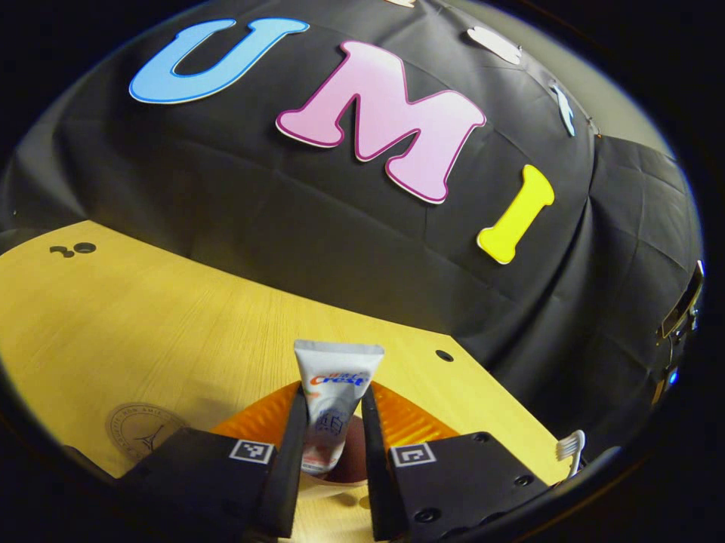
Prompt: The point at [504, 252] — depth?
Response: 21.8 inches

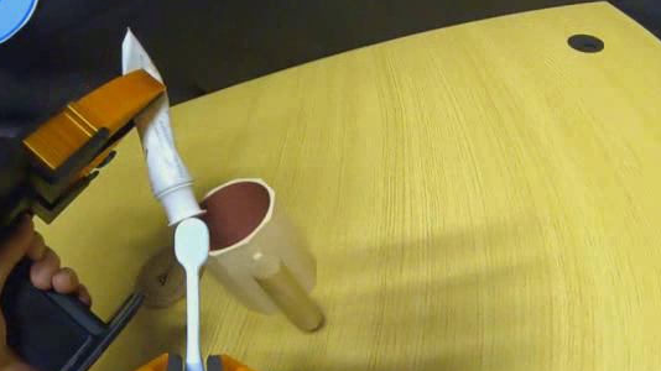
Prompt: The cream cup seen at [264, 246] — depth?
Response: 10.4 inches

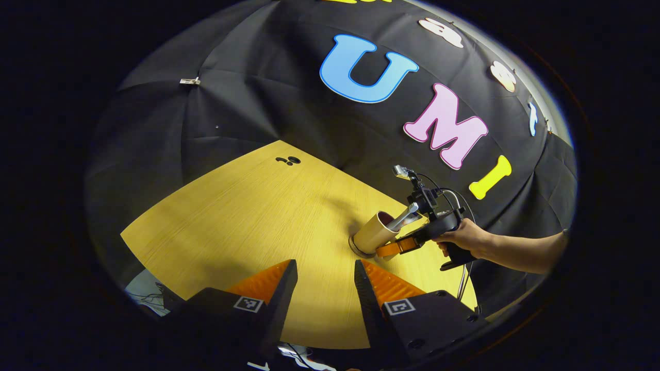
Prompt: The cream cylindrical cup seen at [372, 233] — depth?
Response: 14.1 inches

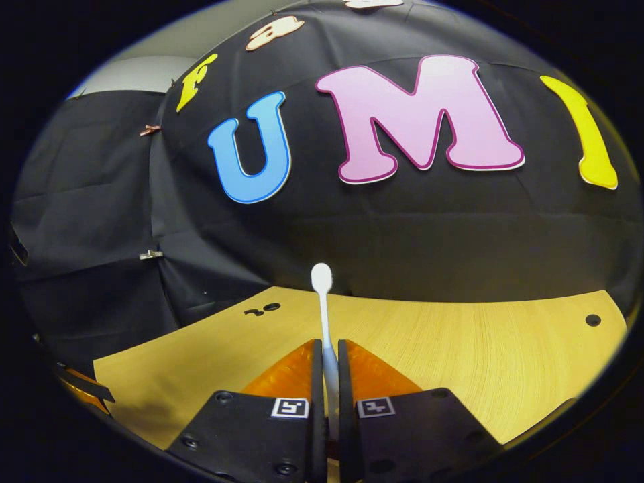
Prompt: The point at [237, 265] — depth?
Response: 30.1 inches

